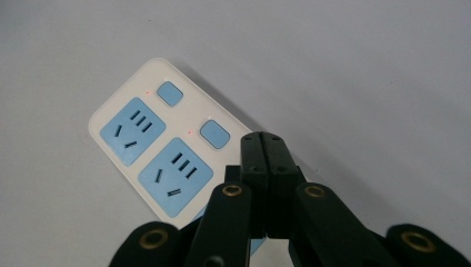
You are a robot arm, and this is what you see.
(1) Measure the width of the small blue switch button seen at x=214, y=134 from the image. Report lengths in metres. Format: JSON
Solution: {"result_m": 0.012}
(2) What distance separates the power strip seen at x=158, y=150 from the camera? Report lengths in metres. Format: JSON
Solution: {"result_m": 0.144}
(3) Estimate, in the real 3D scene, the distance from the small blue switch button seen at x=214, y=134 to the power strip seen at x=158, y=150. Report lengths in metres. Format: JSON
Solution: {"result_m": 0.035}
